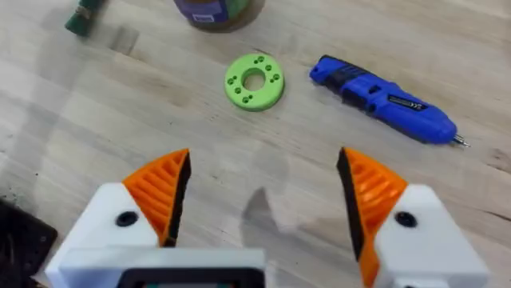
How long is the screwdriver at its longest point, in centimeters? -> ~23.8 cm
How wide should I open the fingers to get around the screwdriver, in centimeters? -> ~4.9 cm
